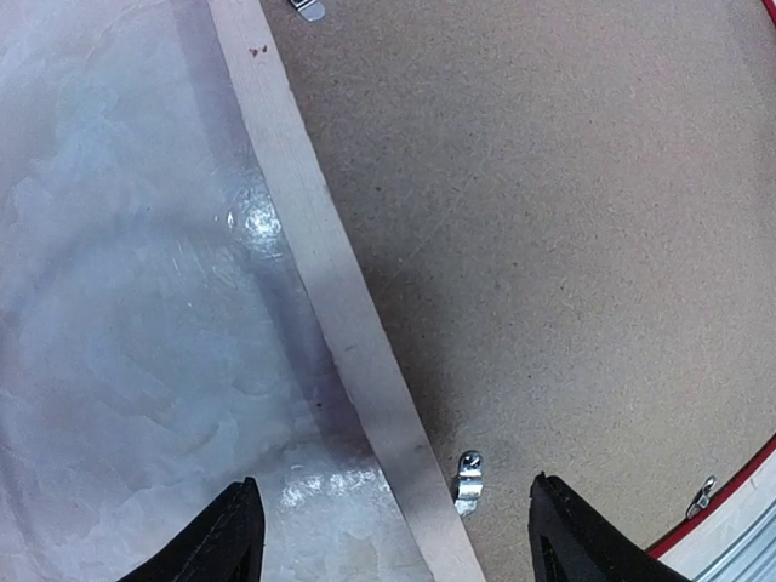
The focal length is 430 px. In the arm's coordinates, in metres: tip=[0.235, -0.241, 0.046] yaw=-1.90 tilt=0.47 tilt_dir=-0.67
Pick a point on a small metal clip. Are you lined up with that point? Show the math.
Small metal clip: pixel (701, 500)
Where the gripper would land: (382, 470)
Offset right in the image: about 0.150 m
Offset up in the image: about -0.051 m
Image right, in the arm's axes = (cos(yaw), sin(yaw)) = (cos(-1.90), sin(-1.90)) = (-0.323, -0.946)
Image up, in the arm's axes = (-sin(yaw), cos(yaw)) = (0.946, -0.323)
Move = offset right * image right + offset up * image up = 0.150 * (-0.323, -0.946) + (-0.051) * (0.946, -0.323) = (-0.097, -0.125) m
Goal = tip + move = (0.235, -0.241) + (-0.097, -0.125) = (0.138, -0.366) m
Distance to move = sqrt((-0.097)^2 + (-0.125)^2) = 0.158 m
Lined up (within 0.02 m)? 0.158 >= 0.02, so no
